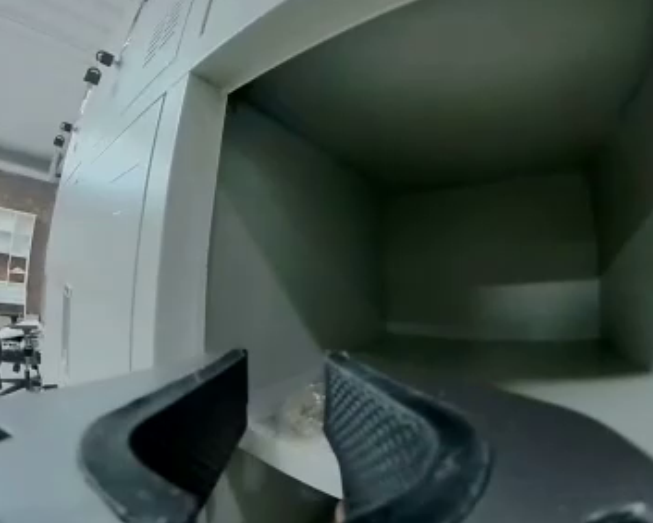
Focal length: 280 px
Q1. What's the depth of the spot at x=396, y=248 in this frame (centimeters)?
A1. 45.1 cm

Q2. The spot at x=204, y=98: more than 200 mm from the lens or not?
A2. nope

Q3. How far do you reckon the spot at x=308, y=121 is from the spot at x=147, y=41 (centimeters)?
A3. 19.8 cm

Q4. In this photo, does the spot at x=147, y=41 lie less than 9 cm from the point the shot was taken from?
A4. nope

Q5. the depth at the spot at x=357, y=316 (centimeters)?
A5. 36.4 cm

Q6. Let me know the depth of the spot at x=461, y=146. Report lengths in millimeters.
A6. 266 mm

